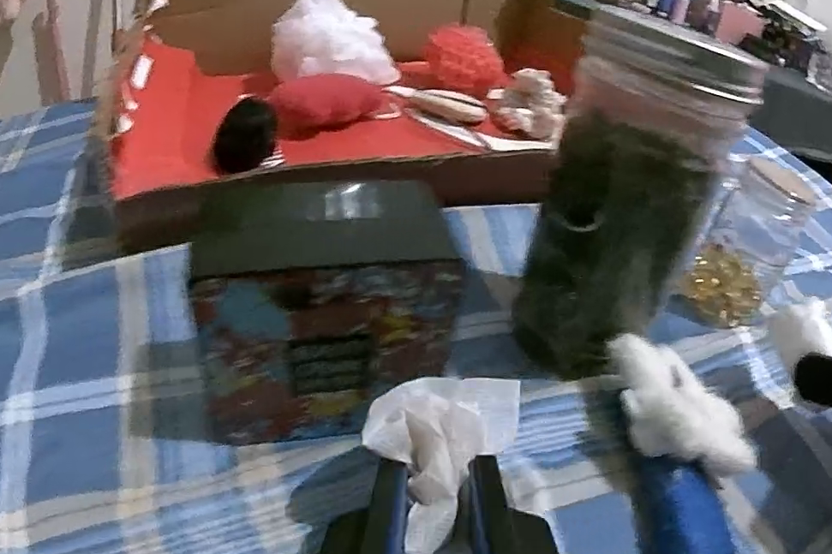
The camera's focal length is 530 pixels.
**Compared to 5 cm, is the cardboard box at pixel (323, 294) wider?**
yes

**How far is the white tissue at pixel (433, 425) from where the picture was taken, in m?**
0.13 m

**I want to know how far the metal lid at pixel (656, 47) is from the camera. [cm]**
11 cm

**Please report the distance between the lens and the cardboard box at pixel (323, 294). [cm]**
12 cm

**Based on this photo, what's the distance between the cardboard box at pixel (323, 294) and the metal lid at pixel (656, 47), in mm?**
108 mm

